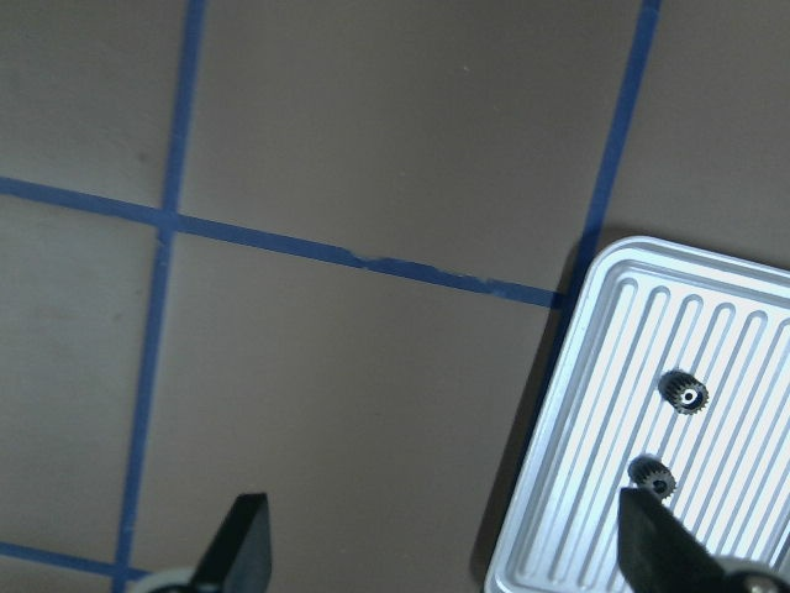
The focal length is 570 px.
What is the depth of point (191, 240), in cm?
33.3
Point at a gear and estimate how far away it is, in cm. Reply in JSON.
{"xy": [681, 389], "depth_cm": 33.5}
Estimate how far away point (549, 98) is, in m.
0.31
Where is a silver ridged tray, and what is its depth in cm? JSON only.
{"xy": [662, 308], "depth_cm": 33.4}
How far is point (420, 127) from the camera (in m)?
0.32
